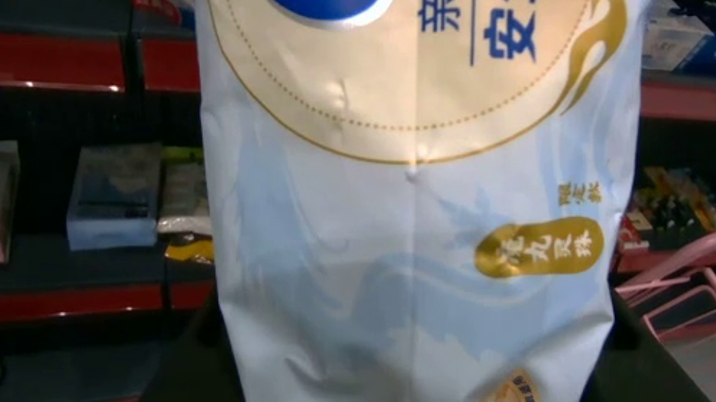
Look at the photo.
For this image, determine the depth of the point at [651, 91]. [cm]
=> The point at [651, 91] is at a depth of 54.5 cm.
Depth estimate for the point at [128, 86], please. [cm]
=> The point at [128, 86] lies at roughly 39.4 cm from the camera.
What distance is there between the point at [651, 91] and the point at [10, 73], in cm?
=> The distance from the point at [651, 91] to the point at [10, 73] is 63.2 cm.
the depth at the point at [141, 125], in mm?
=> The camera sees the point at [141, 125] at a depth of 793 mm.
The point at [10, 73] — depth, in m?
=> The camera sees the point at [10, 73] at a depth of 0.368 m.
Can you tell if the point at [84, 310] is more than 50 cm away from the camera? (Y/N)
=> Y
